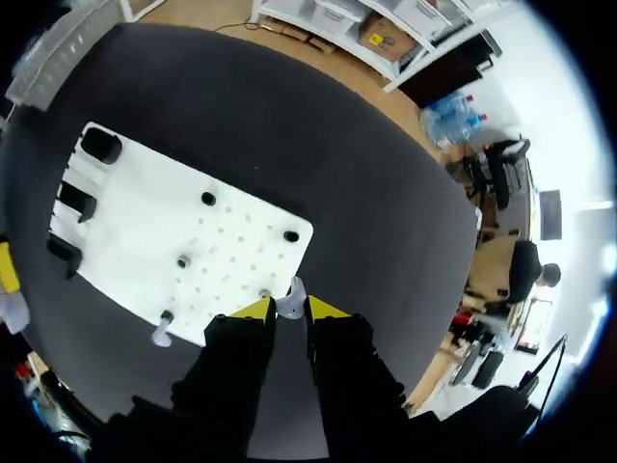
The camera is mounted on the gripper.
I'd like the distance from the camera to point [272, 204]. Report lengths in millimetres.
~186 mm
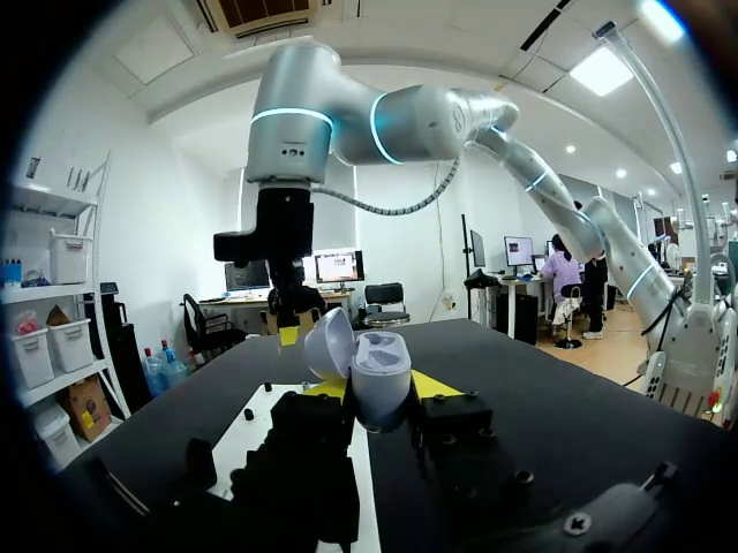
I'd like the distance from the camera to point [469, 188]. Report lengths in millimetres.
~2875 mm
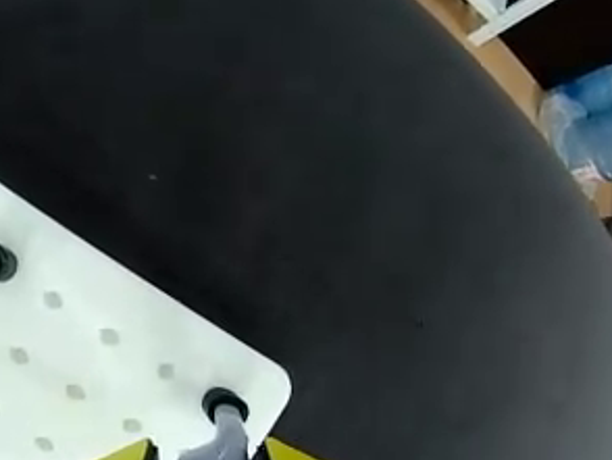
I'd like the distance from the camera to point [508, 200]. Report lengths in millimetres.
~198 mm
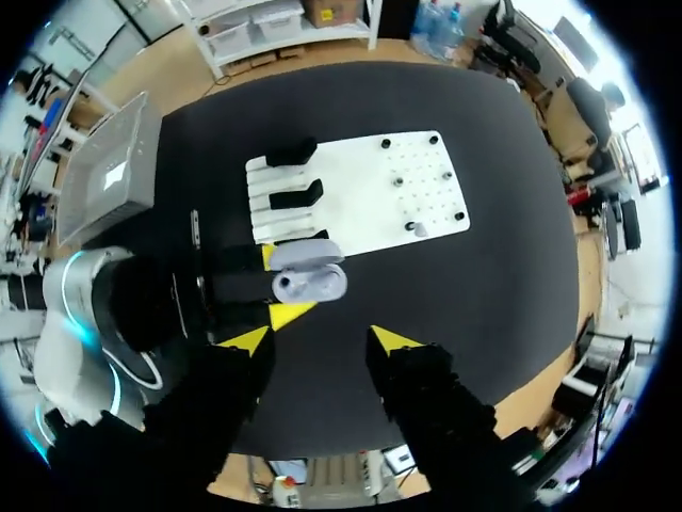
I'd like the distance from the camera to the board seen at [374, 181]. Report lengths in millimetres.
~283 mm
